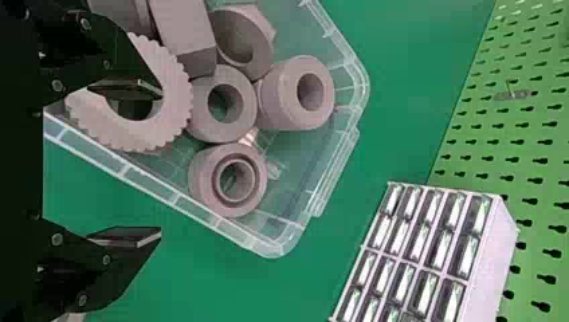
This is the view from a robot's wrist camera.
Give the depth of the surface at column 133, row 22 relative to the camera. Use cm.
27.7
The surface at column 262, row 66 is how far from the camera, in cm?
37.7
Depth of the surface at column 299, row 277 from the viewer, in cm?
53.1
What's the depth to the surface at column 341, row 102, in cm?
41.5
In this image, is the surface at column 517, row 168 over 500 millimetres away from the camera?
yes
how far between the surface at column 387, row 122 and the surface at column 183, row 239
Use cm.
49.8
